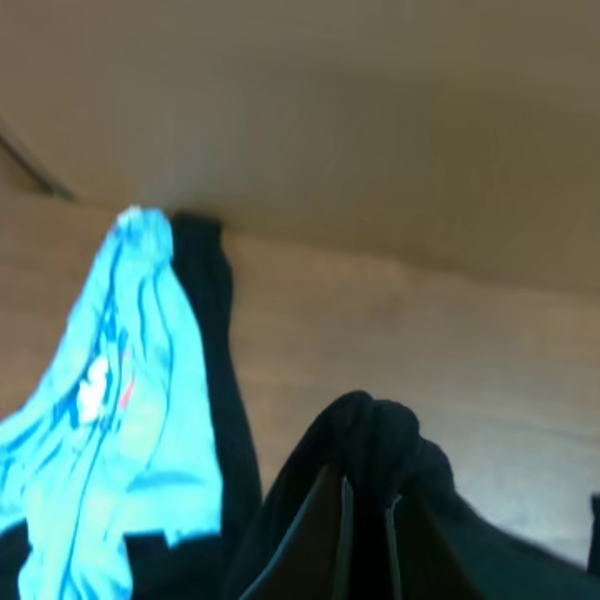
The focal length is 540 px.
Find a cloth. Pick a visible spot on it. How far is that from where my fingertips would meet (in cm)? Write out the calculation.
Where the fingertips would meet: pixel (370, 493), depth ~ 9.5 cm
Cloth: pixel (94, 467), depth ~ 46.9 cm
Ahead = object depth - fingertip depth = 46.9 - 9.5 = 37.4 cm
Right of the fingertips ~ -24.4 cm
Down from the fingertips ~ 11.1 cm
Distance = sqrt(ahead**2 + right**2 + down**2) = sqrt(37.4**2 + (-24.4)**2 + 11.1**2) = 46.0 cm
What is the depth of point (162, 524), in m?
0.45
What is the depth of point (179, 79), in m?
0.43
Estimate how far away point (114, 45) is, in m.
0.41
